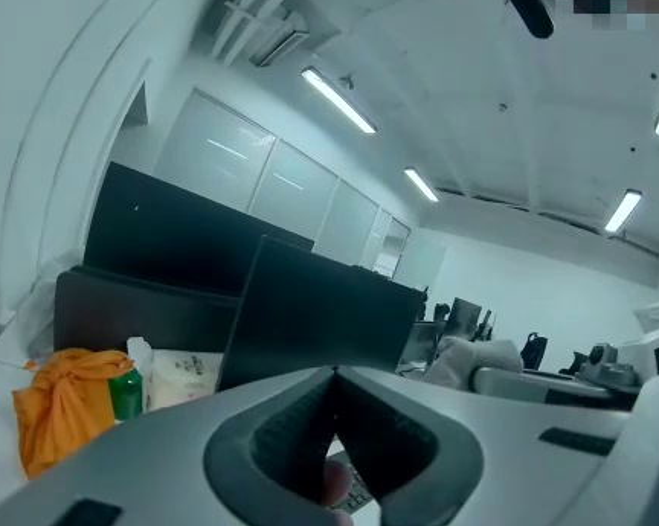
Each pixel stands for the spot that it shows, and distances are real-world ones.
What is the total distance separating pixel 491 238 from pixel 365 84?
378.3 cm

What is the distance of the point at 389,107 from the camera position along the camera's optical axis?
3094 mm

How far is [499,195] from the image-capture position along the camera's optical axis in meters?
4.150

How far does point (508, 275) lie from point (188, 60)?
5.959 meters

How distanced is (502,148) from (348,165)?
248.2 cm

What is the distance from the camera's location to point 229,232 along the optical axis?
1.937ft

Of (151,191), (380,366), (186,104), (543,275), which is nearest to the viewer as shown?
(151,191)

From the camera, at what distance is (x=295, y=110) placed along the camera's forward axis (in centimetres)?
276.8

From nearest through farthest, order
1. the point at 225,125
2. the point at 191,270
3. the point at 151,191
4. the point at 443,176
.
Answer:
1. the point at 151,191
2. the point at 191,270
3. the point at 225,125
4. the point at 443,176

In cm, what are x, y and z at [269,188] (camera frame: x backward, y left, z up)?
(-288.6, 79.0, 97.7)

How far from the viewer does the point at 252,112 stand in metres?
2.435

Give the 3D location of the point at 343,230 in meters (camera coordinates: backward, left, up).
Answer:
(-3.940, -0.249, 0.554)

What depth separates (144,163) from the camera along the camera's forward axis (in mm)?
1880

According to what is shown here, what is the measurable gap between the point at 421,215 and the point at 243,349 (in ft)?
18.464

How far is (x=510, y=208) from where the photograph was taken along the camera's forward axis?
4.030m

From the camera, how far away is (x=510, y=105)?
201.9cm

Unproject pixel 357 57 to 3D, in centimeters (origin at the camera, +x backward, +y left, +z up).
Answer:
(-230.4, -35.0, 259.2)

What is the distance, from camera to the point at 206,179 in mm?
2373

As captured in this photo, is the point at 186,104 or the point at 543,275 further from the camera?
the point at 543,275

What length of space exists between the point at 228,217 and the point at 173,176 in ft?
7.424

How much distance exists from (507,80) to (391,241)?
362.2cm

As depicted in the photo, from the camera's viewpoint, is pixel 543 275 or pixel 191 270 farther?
pixel 543 275

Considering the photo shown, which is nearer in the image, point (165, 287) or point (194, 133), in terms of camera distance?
point (165, 287)
